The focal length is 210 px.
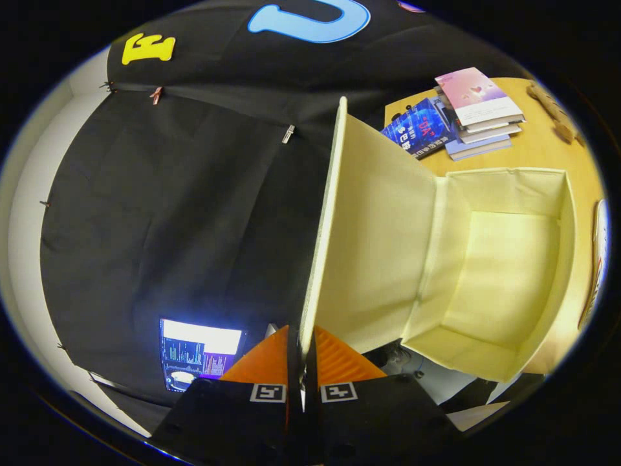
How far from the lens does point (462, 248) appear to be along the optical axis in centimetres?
31.1

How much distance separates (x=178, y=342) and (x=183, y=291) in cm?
24.0

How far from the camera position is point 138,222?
2.008ft

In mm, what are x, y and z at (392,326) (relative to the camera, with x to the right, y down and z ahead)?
(113, 144, 247)

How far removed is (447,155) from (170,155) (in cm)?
93.3

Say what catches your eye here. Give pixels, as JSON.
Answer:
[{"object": "storage box", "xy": [559, 259]}, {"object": "lid", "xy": [336, 233]}]

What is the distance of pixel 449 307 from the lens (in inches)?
12.69

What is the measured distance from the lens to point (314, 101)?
29.59 inches

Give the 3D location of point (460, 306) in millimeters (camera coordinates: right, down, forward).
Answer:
(284, 153, 303)

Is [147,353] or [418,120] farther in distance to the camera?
[147,353]

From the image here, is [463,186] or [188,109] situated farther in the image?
[188,109]

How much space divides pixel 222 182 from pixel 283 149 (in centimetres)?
32.5

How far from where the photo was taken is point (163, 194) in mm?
662

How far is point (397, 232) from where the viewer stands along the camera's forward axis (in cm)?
21.9

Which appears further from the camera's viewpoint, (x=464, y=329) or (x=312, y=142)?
(x=312, y=142)

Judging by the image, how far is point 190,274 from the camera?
719 millimetres

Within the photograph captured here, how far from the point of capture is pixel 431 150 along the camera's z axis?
428mm

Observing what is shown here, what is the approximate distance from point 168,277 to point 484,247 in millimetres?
966
